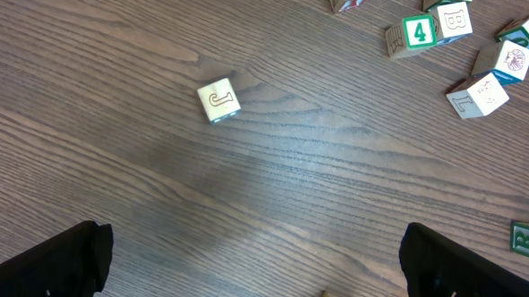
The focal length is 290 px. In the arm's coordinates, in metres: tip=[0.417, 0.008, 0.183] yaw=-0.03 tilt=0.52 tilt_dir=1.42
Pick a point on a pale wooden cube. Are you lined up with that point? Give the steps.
Pale wooden cube: pixel (217, 96)
Going straight down, the gripper lands at: (230, 183)
Gap right in the picture: about -0.012 m
Gap up in the picture: about 0.079 m
Picture right, in the arm's axes = (cos(yaw), sin(yaw)) = (cos(-0.03), sin(-0.03)) = (1.000, -0.030)
Picture up, in the arm's axes = (-sin(yaw), cos(yaw)) = (0.030, 1.000)
Move = gap right * picture right + gap up * picture up = -0.012 * (1.000, -0.030) + 0.079 * (0.030, 1.000) = (-0.010, 0.079) m
New position = tip + move = (0.417, 0.008) + (-0.010, 0.079) = (0.407, 0.087) m
Distance to move = sqrt((-0.010)^2 + 0.079^2) = 0.080 m
Lined up (within 0.02 m)? 0.080 >= 0.02, so no
